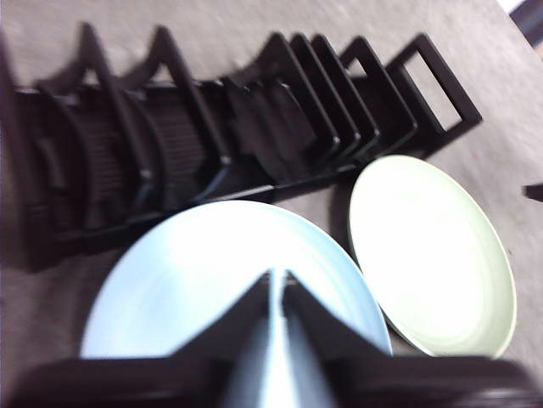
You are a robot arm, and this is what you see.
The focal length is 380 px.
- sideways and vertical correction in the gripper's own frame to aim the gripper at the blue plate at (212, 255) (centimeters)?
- left by 5 cm, down by 6 cm
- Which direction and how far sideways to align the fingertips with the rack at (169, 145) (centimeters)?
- left by 8 cm
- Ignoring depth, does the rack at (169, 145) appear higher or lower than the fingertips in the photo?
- higher
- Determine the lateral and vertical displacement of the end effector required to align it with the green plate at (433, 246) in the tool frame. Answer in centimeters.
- right by 16 cm, down by 11 cm
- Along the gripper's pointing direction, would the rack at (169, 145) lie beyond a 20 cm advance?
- nope
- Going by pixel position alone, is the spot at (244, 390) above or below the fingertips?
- below
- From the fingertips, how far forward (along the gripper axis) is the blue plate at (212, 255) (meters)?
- ~0.13 m
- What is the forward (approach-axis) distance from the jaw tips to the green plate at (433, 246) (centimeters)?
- ~24 cm
